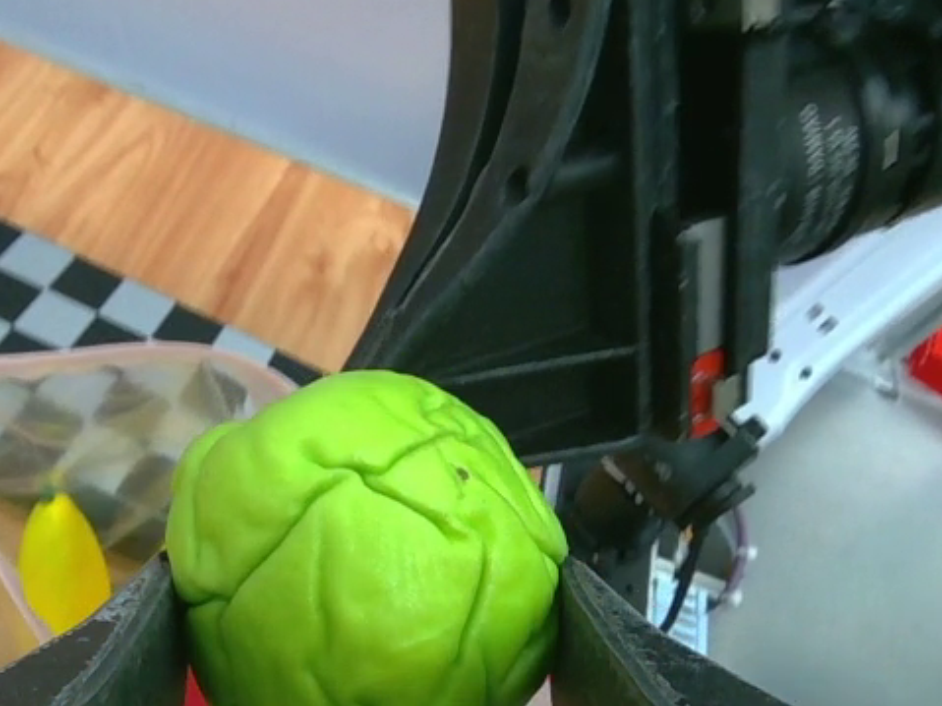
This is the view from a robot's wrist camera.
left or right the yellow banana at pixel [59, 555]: left
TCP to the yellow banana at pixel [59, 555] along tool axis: 7.2 centimetres
